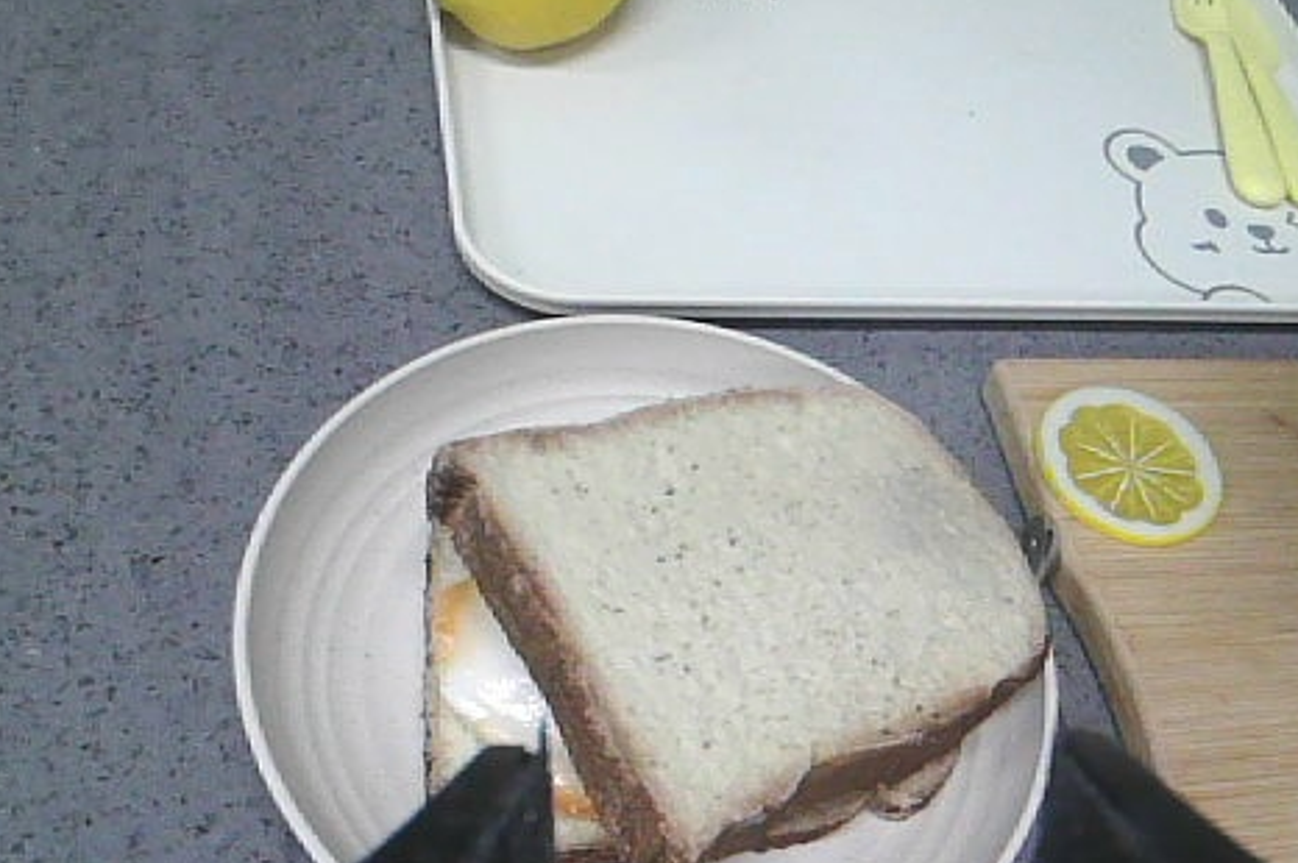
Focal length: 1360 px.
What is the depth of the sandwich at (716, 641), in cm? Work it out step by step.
Real size ≈ 15.4 cm
Opposite edges: (426, 695), (1034, 584)
Size in pixels = √((1034 - 426)² + (695 - 584)²) = 618 px
Depth = focal length × real size / size in pixels = 1360 × 15.4 / 618 = 33.9 cm
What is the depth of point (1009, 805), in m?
0.331
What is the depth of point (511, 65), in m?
0.482
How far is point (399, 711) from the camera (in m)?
0.326
